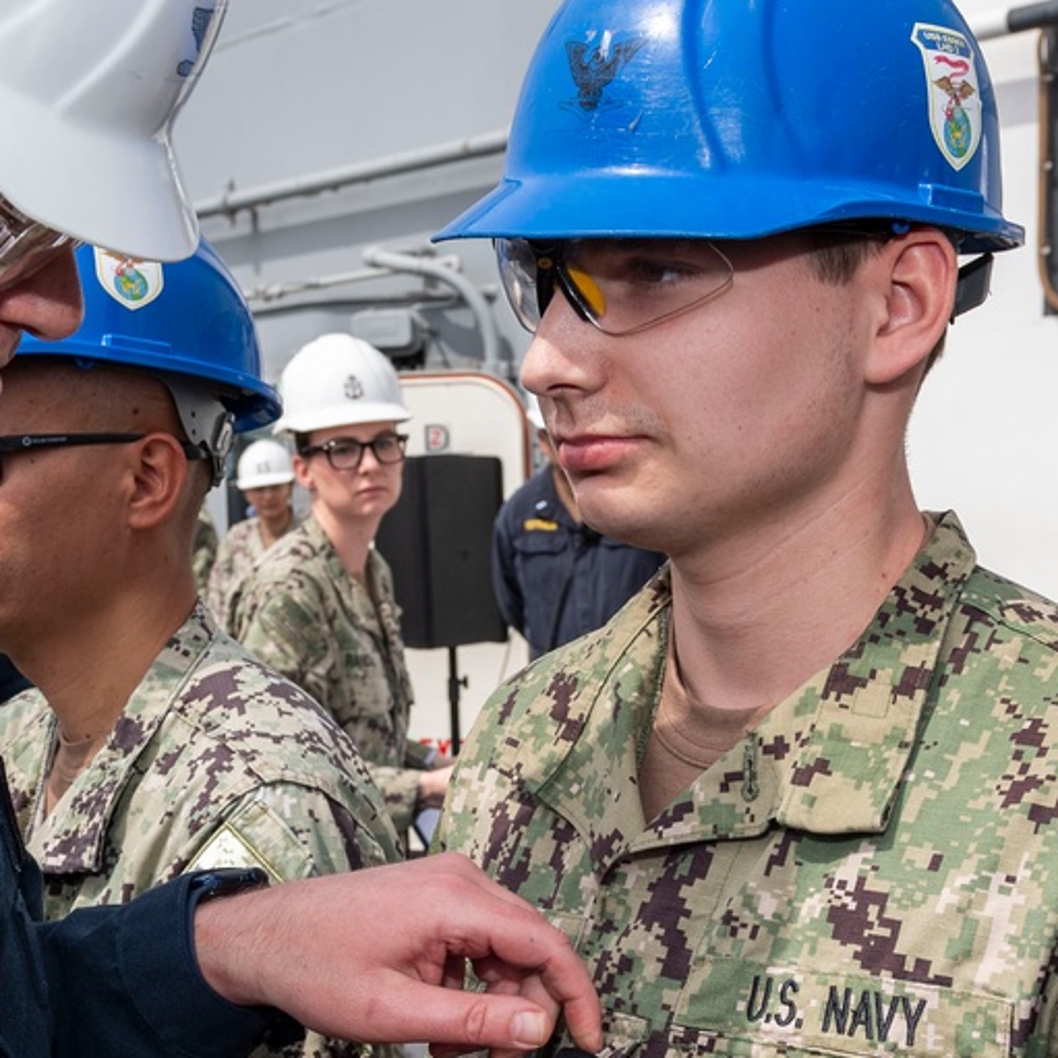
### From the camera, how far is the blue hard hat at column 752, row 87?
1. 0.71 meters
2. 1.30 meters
2

